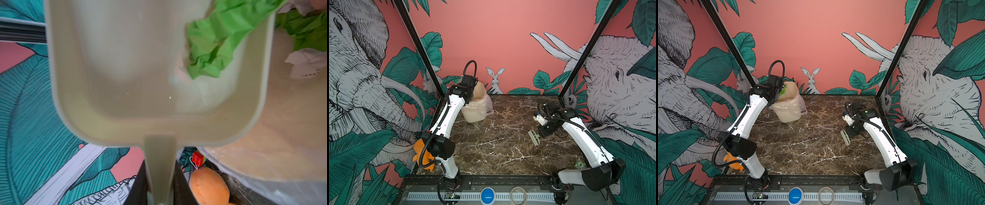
Along where the gripper points, the separation between its tips and the red brick located at (197,158) is 20 cm.
Along where the gripper points, the separation between its tips and the orange toy located at (208,187) is 14 cm.
The vertical component of the orange toy located at (208,187)'s offset from the gripper axis, in the wrist image, is 29 cm down.
Laterally, the orange toy located at (208,187) lies away from the gripper tips by 15 cm to the right.
Lining my fingers up with the red brick located at (197,158) takes a sideways move of 13 cm to the right.
